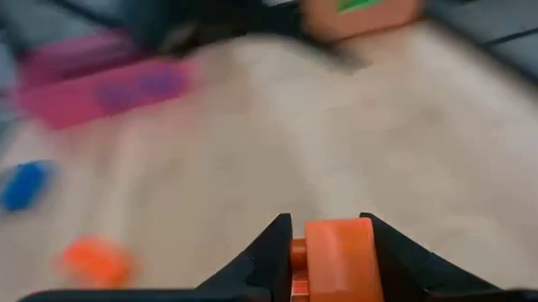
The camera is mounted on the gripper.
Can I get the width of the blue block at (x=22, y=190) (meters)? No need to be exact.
0.04m
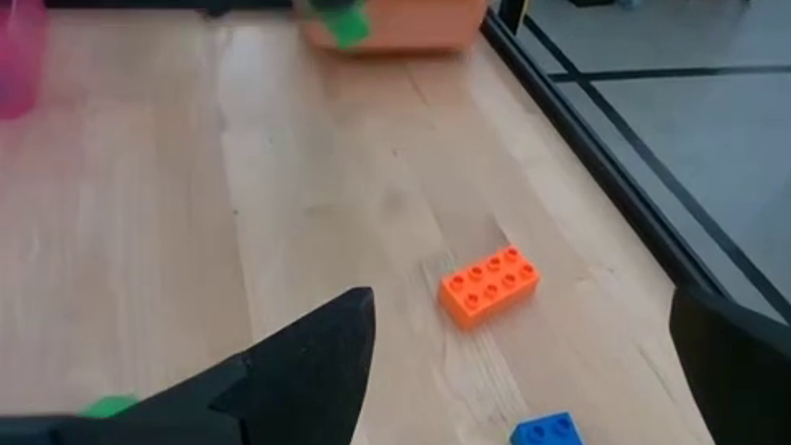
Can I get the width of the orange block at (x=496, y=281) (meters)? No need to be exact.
0.03m
